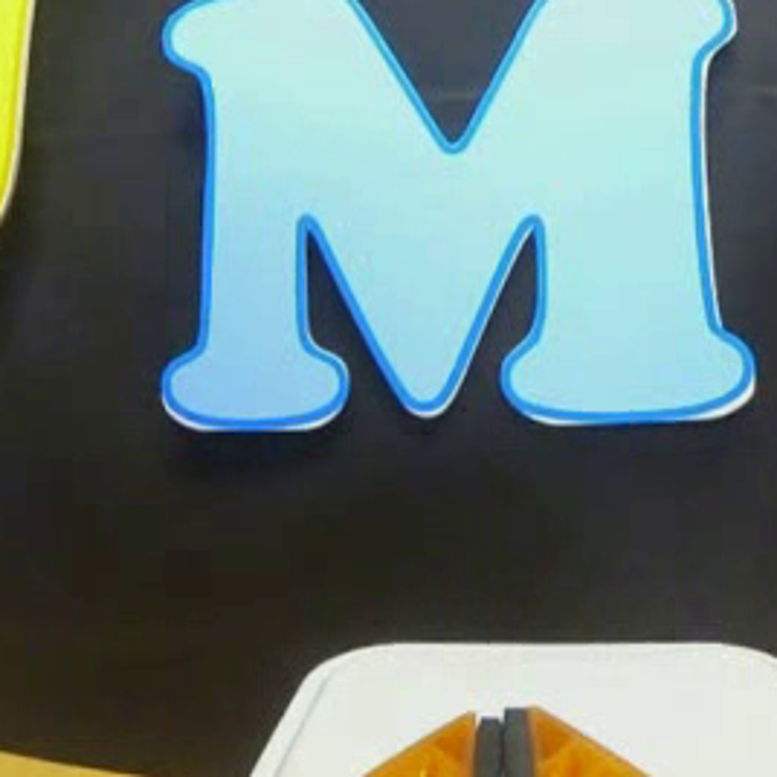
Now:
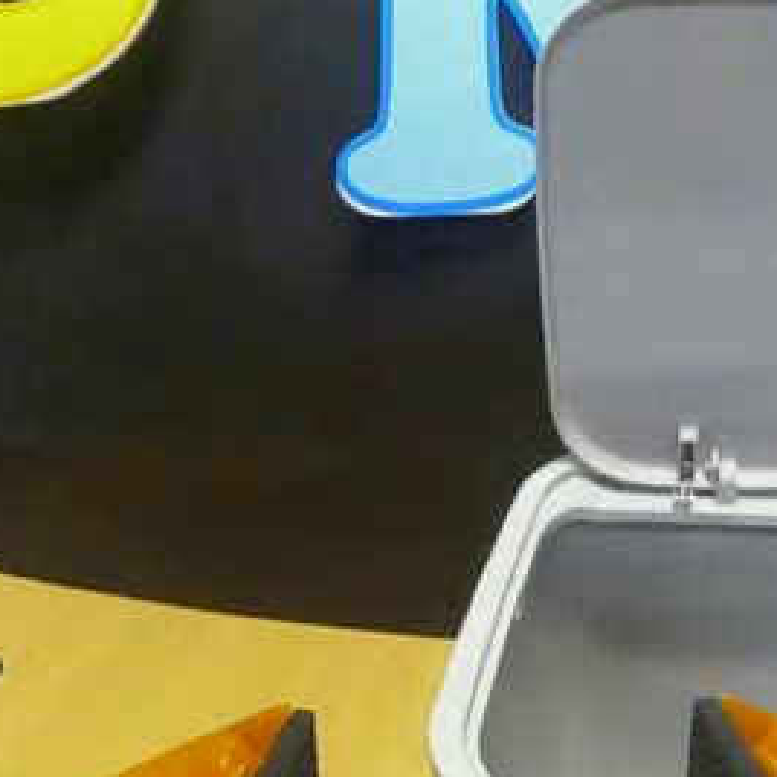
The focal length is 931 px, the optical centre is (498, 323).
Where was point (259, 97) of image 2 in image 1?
[98, 304]
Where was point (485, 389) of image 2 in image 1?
[295, 582]
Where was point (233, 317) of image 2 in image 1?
[69, 504]
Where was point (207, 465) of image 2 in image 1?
[48, 635]
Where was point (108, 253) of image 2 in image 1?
out of view
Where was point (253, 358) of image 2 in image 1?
[87, 542]
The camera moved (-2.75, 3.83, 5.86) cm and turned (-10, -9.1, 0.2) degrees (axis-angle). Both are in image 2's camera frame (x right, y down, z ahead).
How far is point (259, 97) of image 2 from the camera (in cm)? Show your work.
Same point in image 1: (98, 304)
Lens distortion: too large to triangulate
Depth by eye ≈ 50.4 cm
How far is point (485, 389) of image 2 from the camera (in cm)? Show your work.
Same point in image 1: (295, 582)
Lens distortion: too large to triangulate
Depth by eye ≈ 53.7 cm
